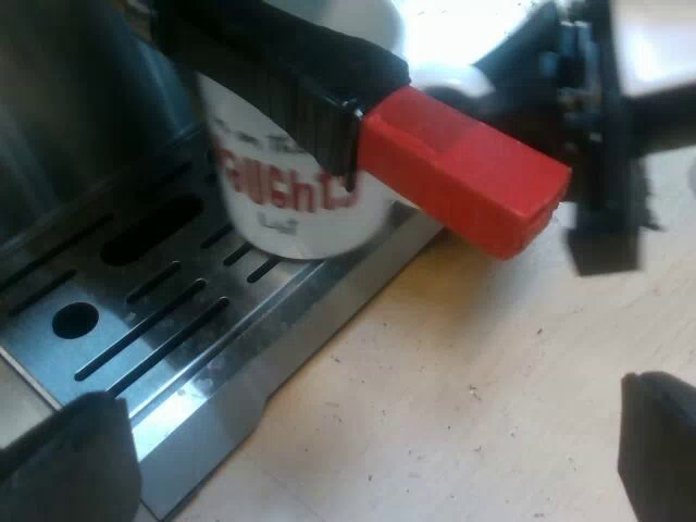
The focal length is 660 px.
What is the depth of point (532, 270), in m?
0.377
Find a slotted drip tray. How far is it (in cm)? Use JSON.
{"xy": [138, 299], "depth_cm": 28.8}
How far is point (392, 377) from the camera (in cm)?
33.1
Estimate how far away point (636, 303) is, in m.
0.364
